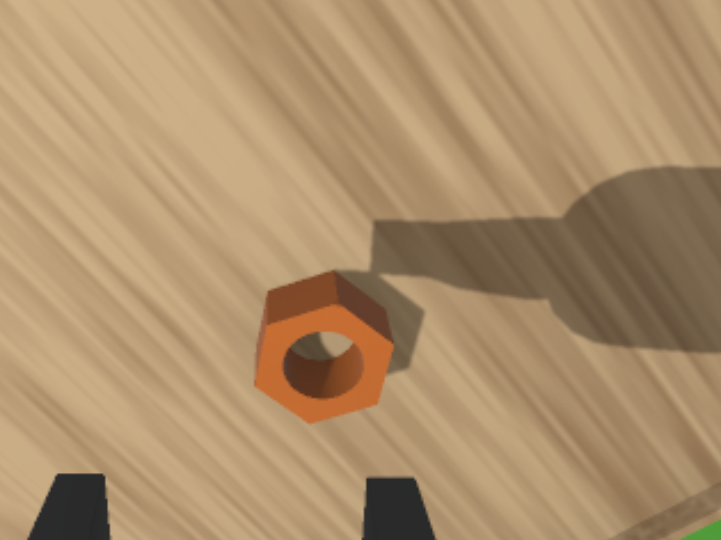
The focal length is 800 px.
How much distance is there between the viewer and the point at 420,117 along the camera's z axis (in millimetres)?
194

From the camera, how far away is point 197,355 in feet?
0.73

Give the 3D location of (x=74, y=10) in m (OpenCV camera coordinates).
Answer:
(-0.065, -0.059, 0.173)

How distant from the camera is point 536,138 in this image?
0.656ft

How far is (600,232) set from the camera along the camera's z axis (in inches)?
8.43

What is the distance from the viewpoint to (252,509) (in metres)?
0.25

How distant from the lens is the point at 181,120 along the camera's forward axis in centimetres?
18.8

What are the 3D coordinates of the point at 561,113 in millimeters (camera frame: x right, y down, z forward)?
(48, -38, 197)

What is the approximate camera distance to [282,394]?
0.685ft

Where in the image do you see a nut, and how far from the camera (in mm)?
(323, 376), 219 mm

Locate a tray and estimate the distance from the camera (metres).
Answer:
[264,85], 0.186 metres

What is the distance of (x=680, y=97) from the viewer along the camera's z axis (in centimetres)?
19.8

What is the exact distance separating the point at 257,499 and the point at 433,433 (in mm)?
57
